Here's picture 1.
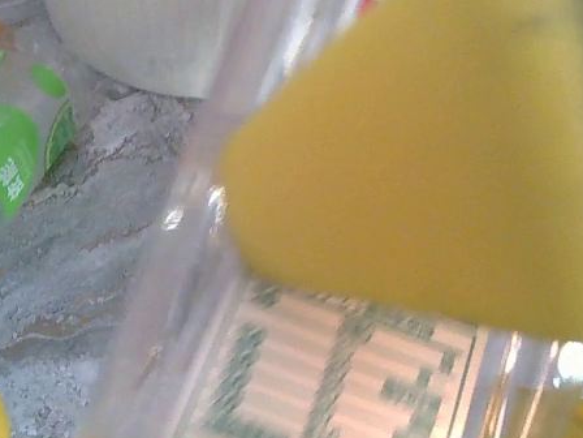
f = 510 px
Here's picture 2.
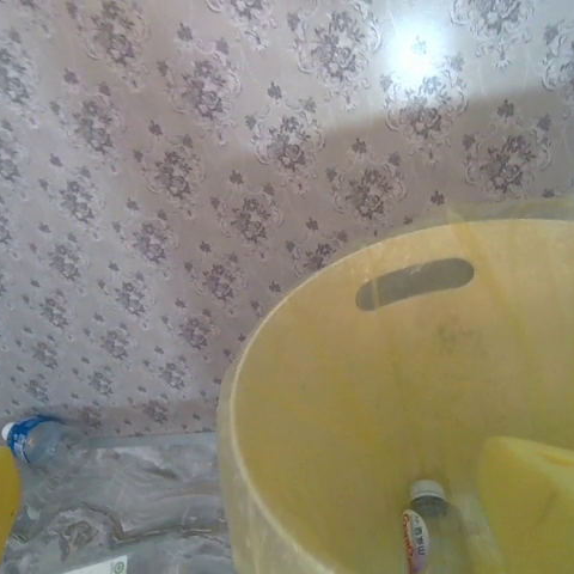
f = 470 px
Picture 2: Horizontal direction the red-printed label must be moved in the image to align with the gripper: left.
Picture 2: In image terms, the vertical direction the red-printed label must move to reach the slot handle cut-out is up.
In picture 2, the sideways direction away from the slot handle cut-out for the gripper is left.
